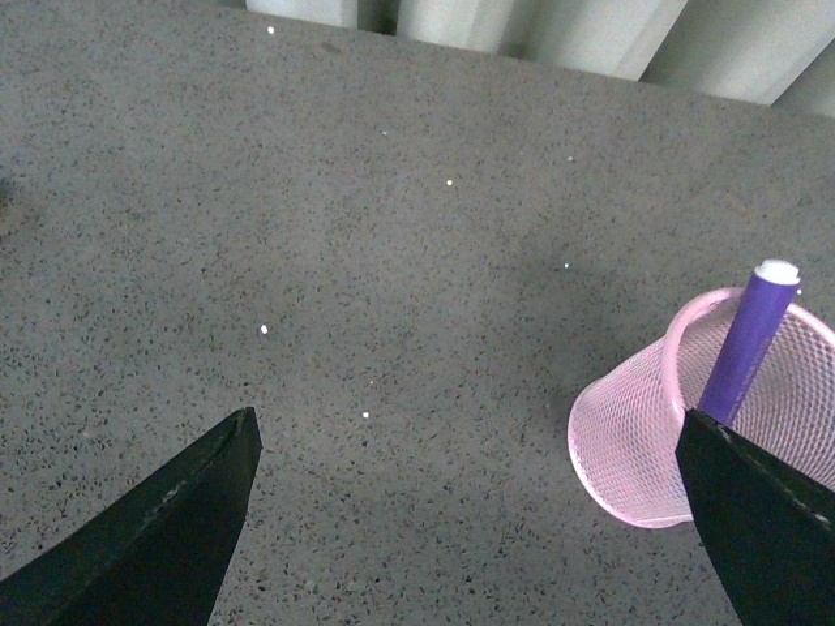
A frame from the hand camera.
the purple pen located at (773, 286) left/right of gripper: right
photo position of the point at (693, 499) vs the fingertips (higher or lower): lower
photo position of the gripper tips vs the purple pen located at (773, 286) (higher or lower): lower
